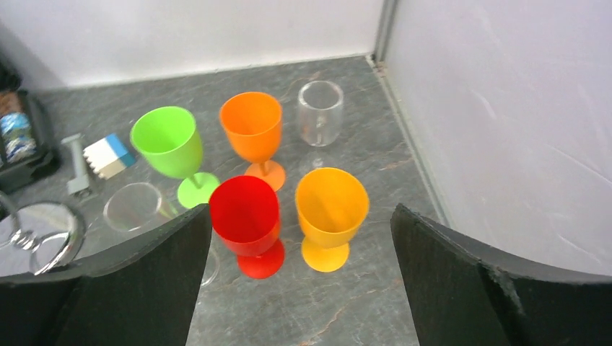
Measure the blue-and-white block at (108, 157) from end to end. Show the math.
Real size ≈ 7.2 cm
Opposite edges: (98, 140), (118, 172)
Size in pixels = √((118 − 98)² + (172 − 140)²) = 38 px
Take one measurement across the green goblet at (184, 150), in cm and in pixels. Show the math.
Real size ≈ 7.1 cm
Opposite edges: (159, 172), (200, 138)
Size in pixels = √((200 − 159)² + (172 − 138)²) = 53 px
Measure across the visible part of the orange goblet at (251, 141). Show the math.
Real size ≈ 6.8 cm
Opposite edges: (230, 143), (280, 140)
Size in pixels = √((280 − 230)² + (143 − 140)²) = 50 px
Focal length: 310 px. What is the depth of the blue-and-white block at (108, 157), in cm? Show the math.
Depth = focal length × real size / size in pixels = 310 × 7.2 / 38 = 58.7 cm
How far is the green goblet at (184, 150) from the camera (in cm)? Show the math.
Depth = focal length × real size / size in pixels = 310 × 7.1 / 53 = 41.5 cm
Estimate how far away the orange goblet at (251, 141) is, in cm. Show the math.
Depth = focal length × real size / size in pixels = 310 × 6.8 / 50 = 42.2 cm
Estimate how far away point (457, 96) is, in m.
0.492
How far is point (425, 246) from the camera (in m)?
0.107
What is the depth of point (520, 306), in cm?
6.0
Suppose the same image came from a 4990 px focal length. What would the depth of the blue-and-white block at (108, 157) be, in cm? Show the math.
Depth = focal length × real size / size in pixels = 4990 × 7.2 / 38 = 945.5 cm
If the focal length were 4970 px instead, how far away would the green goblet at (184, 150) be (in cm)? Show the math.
Depth = focal length × real size / size in pixels = 4970 × 7.1 / 53 = 665.8 cm
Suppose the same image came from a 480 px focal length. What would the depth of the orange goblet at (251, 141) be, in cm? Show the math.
Depth = focal length × real size / size in pixels = 480 × 6.8 / 50 = 65.3 cm
